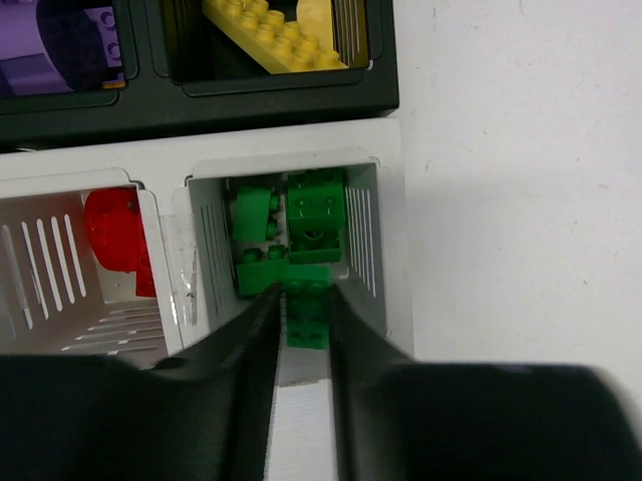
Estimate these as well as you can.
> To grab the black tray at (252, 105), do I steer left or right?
Left.
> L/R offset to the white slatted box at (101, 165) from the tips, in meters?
Best guess: 0.077 m left.
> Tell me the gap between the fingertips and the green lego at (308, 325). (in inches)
roughly 0.6 in
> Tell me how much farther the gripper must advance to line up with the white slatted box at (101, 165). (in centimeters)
Approx. 3.4 cm.
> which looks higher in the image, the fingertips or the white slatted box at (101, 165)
In the image, the white slatted box at (101, 165) appears higher than the fingertips.
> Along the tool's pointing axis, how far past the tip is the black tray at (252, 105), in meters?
Roughly 0.053 m ahead of the tips.
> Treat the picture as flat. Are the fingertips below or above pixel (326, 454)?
In the picture, the fingertips are above pixel (326, 454).
